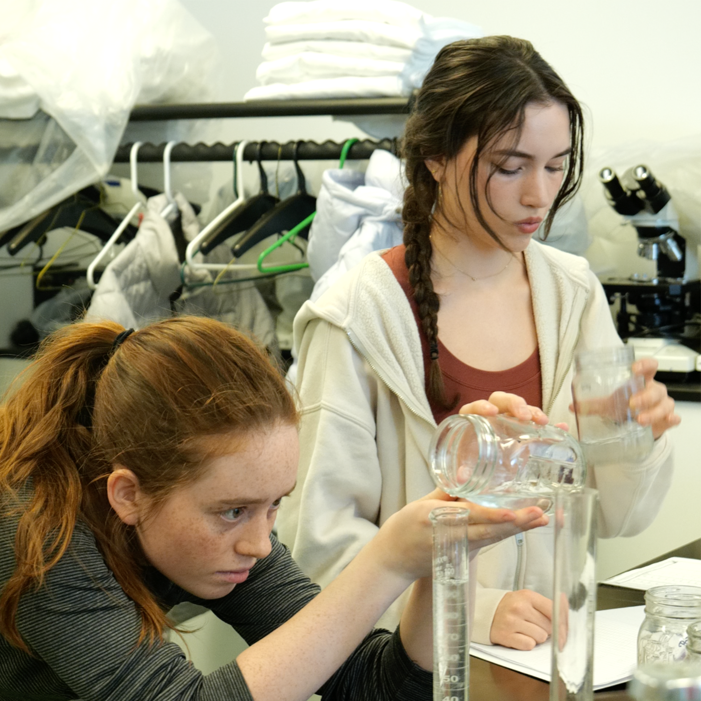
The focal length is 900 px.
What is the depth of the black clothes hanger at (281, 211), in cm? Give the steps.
Endpoints: (300, 143), (232, 252)
Real size ~ 28.8 cm
Size in pixels = sqrt((300 - 232)**2 + (252 - 143)**2) = 128 px
Distance from the camera = focal length * real size / size in pixels = 900 * 28.8 / 128 = 202.5 cm
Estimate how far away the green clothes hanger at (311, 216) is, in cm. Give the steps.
Endpoints: (358, 139), (258, 270)
Real size ~ 36.5 cm
Size in pixels = sqrt((358 - 258)**2 + (270 - 139)**2) = 165 px
Distance from the camera = focal length * real size / size in pixels = 900 * 36.5 / 165 = 199.1 cm
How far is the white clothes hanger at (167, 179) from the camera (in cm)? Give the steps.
Endpoints: (168, 142), (168, 216)
Real size ~ 17.5 cm
Size in pixels = 216 - 142 = 74 px
Distance from the camera = focal length * real size / size in pixels = 900 * 17.5 / 74 = 212.8 cm
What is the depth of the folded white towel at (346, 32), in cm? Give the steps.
Endpoints: (265, 29), (425, 36)
Real size ~ 33.8 cm
Size in pixels = sqrt((425 - 265)**2 + (36 - 29)**2) = 160 px
Distance from the camera = focal length * real size / size in pixels = 900 * 33.8 / 160 = 190.1 cm
